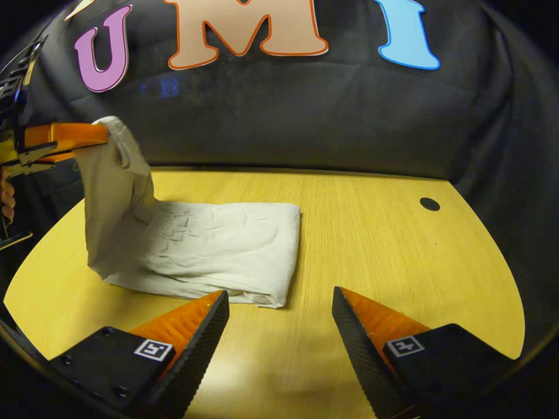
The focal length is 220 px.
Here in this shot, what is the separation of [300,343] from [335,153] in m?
0.458

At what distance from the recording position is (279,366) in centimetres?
19.0

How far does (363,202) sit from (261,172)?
0.280 m

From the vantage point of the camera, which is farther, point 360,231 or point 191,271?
point 360,231

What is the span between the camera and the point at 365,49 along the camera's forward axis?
309 mm

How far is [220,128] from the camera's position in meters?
0.480

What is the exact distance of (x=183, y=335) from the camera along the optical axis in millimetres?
85

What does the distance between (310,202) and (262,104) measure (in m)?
0.268

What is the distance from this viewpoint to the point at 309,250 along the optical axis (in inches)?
13.71

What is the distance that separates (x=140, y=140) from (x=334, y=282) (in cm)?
62.8

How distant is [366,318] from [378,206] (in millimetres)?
381

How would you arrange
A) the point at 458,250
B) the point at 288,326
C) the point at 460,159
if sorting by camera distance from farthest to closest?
the point at 460,159
the point at 458,250
the point at 288,326

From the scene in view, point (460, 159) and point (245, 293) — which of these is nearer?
point (245, 293)

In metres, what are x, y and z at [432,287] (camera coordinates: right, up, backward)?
(0.240, -0.142, -0.260)

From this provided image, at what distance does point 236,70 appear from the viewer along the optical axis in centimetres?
36.8

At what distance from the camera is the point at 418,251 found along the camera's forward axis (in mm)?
325

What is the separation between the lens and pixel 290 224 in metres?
0.365

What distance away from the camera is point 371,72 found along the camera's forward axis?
1.131 feet

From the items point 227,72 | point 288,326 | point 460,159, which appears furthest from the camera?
point 460,159

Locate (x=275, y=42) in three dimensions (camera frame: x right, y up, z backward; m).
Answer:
(-0.008, 0.384, -0.318)

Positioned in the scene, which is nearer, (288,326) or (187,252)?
(288,326)

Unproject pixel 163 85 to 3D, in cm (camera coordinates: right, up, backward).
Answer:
(-27.7, 33.2, -38.2)

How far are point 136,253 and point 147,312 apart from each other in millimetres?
124
